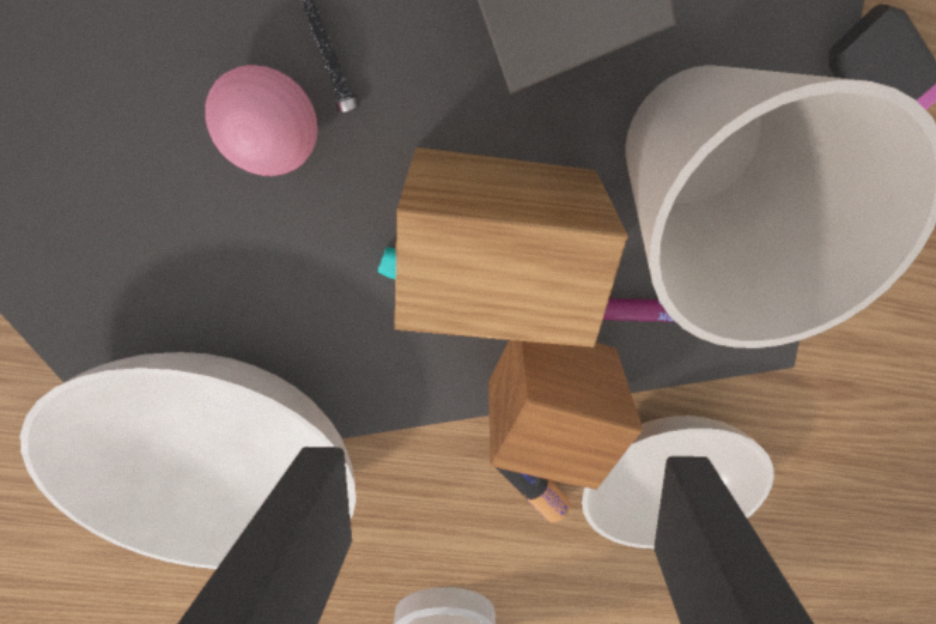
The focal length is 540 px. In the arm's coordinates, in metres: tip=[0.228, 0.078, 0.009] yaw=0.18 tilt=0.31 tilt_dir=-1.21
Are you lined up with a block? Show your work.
Block: at (504, 250)
Where the gripper would land: (493, 246)
Offset right in the image: about 0.005 m
Offset up in the image: about -0.002 m
Image right, in the arm's axes = (cos(yaw), sin(yaw)) = (cos(0.18), sin(0.18)) = (0.984, 0.179)
Image up, in the arm's axes = (-sin(yaw), cos(yaw)) = (-0.179, 0.984)
Move = offset right * image right + offset up * image up = 0.005 * (0.984, 0.179) + (-0.002) * (-0.179, 0.984) = (0.005, -0.001) m
Goal = tip + move = (0.228, 0.078) + (0.005, -0.001) = (0.233, 0.077) m
Length of the move = sqrt(0.005^2 + (-0.001)^2) = 0.005 m
Lined up (within 0.02 m)? 0.005 < 0.02, so yes
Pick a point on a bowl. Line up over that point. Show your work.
Bowl: at (171, 450)
Where the gripper would land: (493, 246)
Offset right in the image: about -0.199 m
Offset up in the image: about -0.173 m
Image right, in the arm's axes = (cos(yaw), sin(yaw)) = (cos(0.18), sin(0.18)) = (0.984, 0.179)
Image up, in the arm's axes = (-sin(yaw), cos(yaw)) = (-0.179, 0.984)
Move = offset right * image right + offset up * image up = -0.199 * (0.984, 0.179) + (-0.173) * (-0.179, 0.984) = (-0.165, -0.206) m
Goal = tip + move = (0.228, 0.078) + (-0.165, -0.206) = (0.063, -0.128) m
Length of the move = sqrt((-0.165)^2 + (-0.206)^2) = 0.264 m
Already lined up (within 0.02 m)? 0.264 >= 0.02, so no
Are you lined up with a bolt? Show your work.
Bolt: at (330, 58)
Where the gripper would land: (493, 246)
Offset right in the image: about -0.062 m
Offset up in the image: about 0.049 m
Image right, in the arm's axes = (cos(yaw), sin(yaw)) = (cos(0.18), sin(0.18)) = (0.984, 0.179)
Image up, in the arm's axes = (-sin(yaw), cos(yaw)) = (-0.179, 0.984)
Move = offset right * image right + offset up * image up = -0.062 * (0.984, 0.179) + 0.049 * (-0.179, 0.984) = (-0.070, 0.037) m
Goal = tip + move = (0.228, 0.078) + (-0.070, 0.037) = (0.158, 0.115) m
Length of the move = sqrt((-0.070)^2 + 0.037^2) = 0.079 m
Lined up (within 0.02 m)? 0.079 >= 0.02, so no
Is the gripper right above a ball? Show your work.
Ball: at (261, 120)
Where the gripper would land: (493, 246)
Offset right in the image: about -0.082 m
Offset up in the image: about 0.034 m
Image right, in the arm's axes = (cos(yaw), sin(yaw)) = (cos(0.18), sin(0.18)) = (0.984, 0.179)
Image up, in the arm's axes = (-sin(yaw), cos(yaw)) = (-0.179, 0.984)
Move = offset right * image right + offset up * image up = -0.082 * (0.984, 0.179) + 0.034 * (-0.179, 0.984) = (-0.087, 0.019) m
Goal = tip + move = (0.228, 0.078) + (-0.087, 0.019) = (0.141, 0.097) m
Length of the move = sqrt((-0.087)^2 + 0.019^2) = 0.089 m
Lined up (within 0.02 m)? 0.089 >= 0.02, so no
